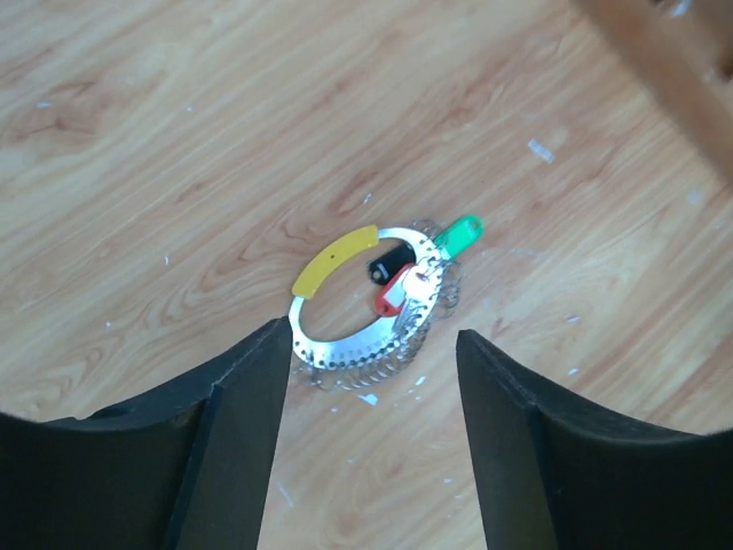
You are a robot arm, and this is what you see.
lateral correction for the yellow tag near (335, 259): left
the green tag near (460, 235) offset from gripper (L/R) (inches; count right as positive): +2.7
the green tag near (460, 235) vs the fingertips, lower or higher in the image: higher
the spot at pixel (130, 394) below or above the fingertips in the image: below
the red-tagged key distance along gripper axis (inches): 5.3
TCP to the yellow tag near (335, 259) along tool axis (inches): 6.0
